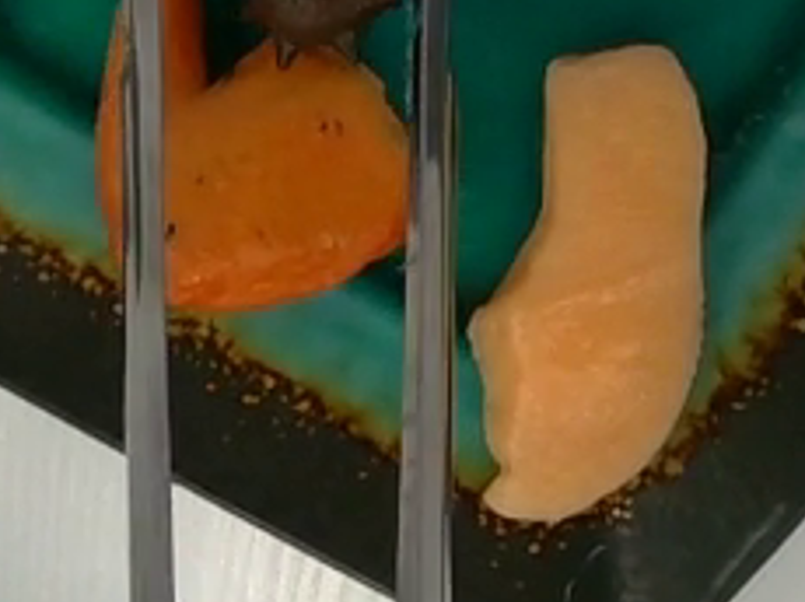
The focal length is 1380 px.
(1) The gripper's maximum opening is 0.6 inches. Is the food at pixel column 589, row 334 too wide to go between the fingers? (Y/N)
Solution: Y
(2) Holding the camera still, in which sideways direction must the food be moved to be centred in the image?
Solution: Left
